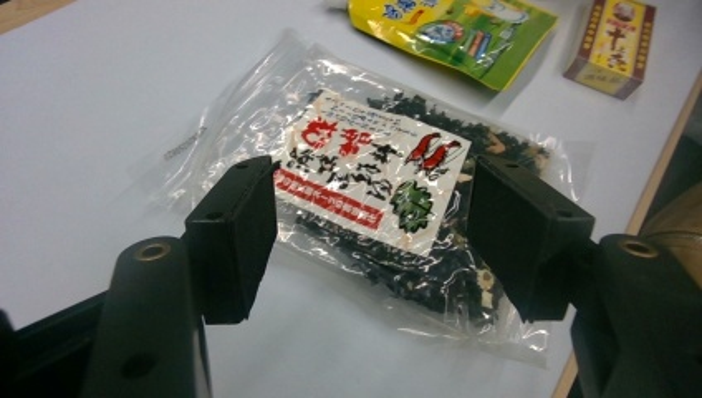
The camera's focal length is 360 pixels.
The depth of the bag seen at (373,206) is 233 mm.
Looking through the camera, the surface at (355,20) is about 341 mm away.
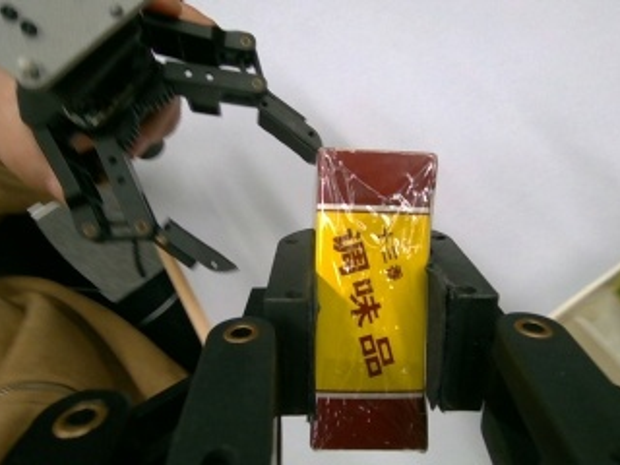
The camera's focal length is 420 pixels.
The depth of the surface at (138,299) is 485 mm.
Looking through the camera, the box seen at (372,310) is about 90 mm away.
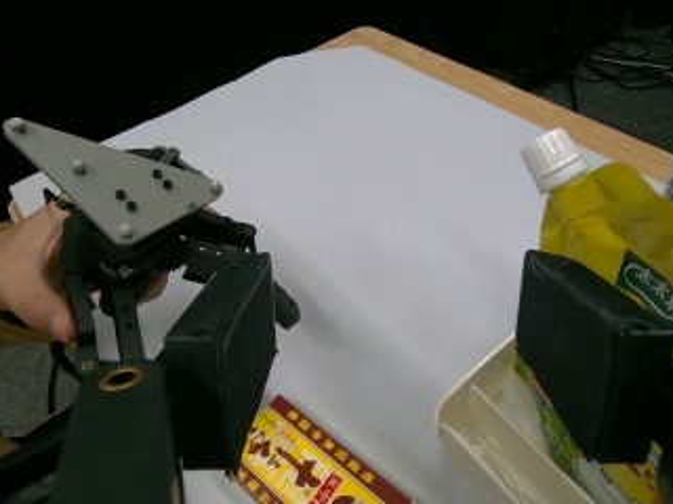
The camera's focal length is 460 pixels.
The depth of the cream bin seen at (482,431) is 299 mm.
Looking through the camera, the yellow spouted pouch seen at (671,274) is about 148 mm away.
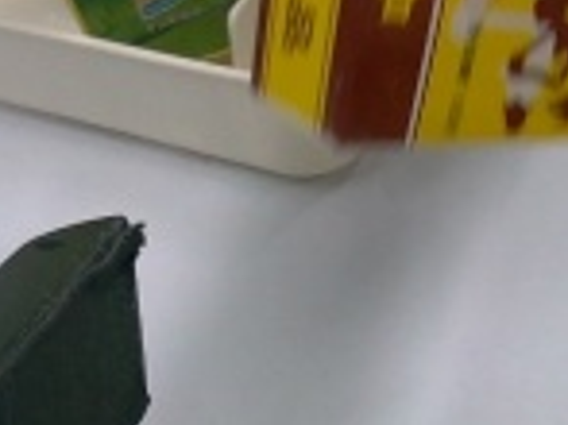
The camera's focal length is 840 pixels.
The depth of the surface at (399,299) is 250 mm.
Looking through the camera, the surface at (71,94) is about 297 mm away.
